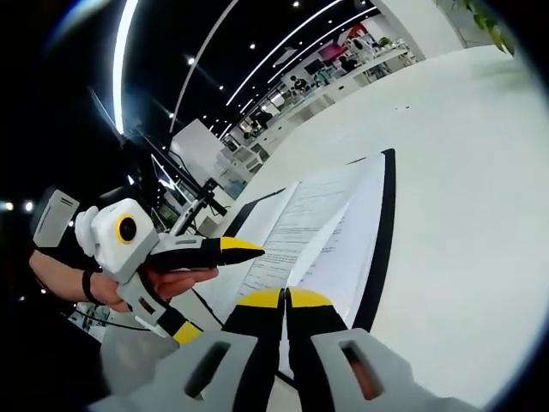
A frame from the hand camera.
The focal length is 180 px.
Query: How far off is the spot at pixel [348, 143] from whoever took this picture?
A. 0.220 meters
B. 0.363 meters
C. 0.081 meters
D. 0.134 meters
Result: B
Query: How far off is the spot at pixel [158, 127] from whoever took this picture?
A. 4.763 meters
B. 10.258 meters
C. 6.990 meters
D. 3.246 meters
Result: D
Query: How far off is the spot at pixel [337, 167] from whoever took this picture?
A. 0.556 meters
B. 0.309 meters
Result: B
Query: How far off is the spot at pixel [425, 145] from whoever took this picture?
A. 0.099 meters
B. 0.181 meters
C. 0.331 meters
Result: B
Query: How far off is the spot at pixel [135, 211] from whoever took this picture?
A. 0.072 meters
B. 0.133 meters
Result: B
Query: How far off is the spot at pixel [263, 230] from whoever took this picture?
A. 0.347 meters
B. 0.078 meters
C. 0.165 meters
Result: A
